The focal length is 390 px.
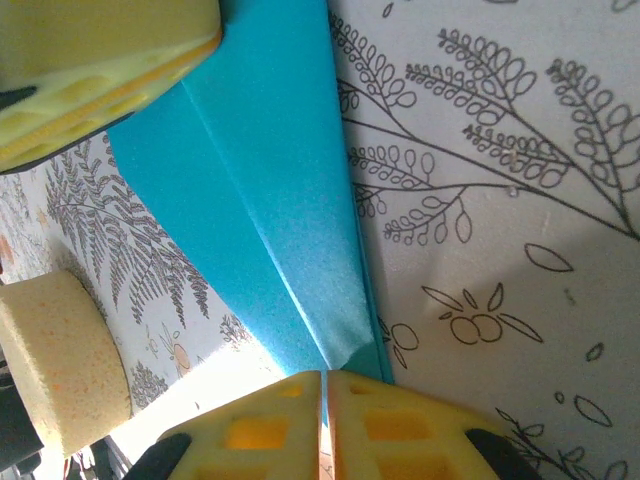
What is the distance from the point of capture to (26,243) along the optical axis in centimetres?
28.4

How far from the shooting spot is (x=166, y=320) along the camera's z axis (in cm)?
15.0

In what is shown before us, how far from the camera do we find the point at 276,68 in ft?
0.24

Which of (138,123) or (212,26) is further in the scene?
(138,123)

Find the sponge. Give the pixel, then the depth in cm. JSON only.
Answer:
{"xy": [61, 360], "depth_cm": 18.7}

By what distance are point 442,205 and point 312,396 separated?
44 mm

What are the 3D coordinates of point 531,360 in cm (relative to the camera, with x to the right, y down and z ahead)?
(3.2, 1.9, 6.0)

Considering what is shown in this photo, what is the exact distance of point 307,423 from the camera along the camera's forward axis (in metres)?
0.07

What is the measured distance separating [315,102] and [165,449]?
2.49 inches

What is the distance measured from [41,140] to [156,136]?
36mm

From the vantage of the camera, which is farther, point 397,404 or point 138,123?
point 138,123

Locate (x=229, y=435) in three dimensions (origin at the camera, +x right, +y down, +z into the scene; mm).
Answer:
(-16, 33, 65)

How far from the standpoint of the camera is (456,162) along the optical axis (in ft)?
0.20

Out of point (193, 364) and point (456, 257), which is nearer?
point (456, 257)

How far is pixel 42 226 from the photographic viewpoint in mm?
239

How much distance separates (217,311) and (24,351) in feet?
0.44

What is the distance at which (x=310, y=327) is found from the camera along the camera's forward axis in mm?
92

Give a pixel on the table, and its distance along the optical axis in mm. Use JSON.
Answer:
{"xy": [480, 201], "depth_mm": 59}

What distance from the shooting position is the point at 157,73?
2.97 inches
